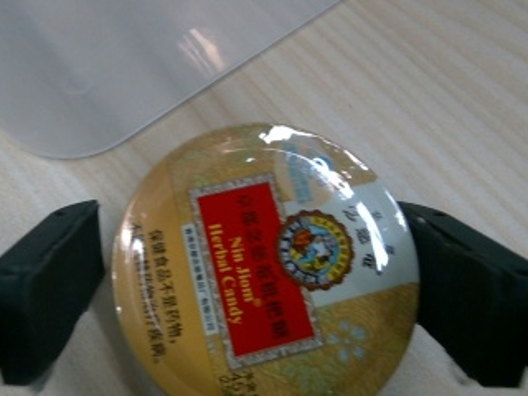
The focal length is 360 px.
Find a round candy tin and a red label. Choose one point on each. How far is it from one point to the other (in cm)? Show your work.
Round candy tin: pixel (268, 276), depth ~ 8.5 cm
Red label: pixel (268, 319), depth ~ 8.3 cm
Gap in the image plane ~ 0.9 cm
Depth gap = 8.5 - 8.3 = 0.2 cm
Total distance = sqrt(gap in the image plane**2 + depth gap**2) = sqrt(0.9**2 + 0.2**2) = 0.9 cm
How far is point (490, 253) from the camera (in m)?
0.066
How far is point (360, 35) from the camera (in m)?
0.128
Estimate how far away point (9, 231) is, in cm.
10.5
